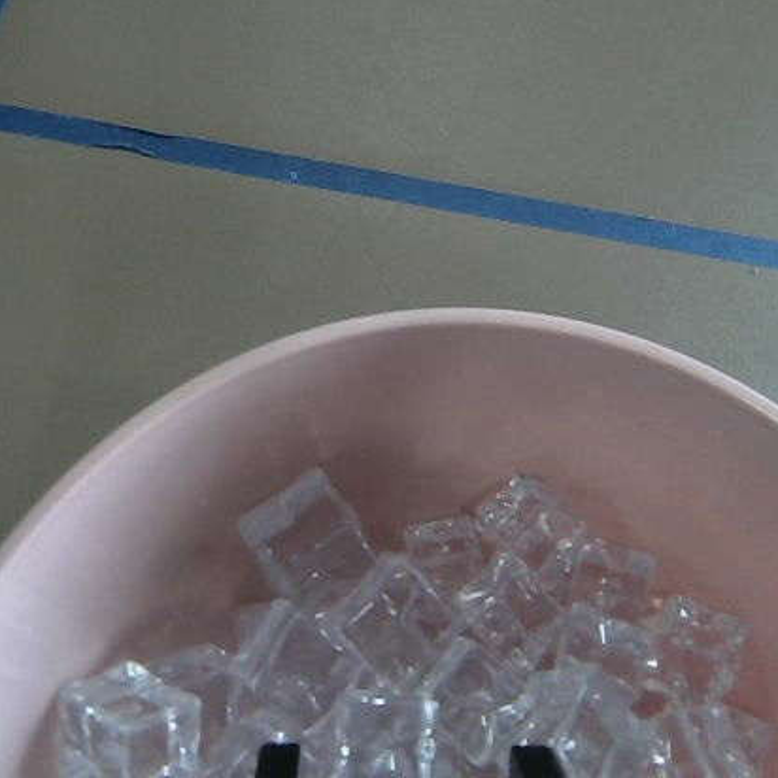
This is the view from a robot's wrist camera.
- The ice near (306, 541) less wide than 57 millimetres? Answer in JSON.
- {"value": true}
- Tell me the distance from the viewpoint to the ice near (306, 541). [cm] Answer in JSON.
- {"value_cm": 20.7}
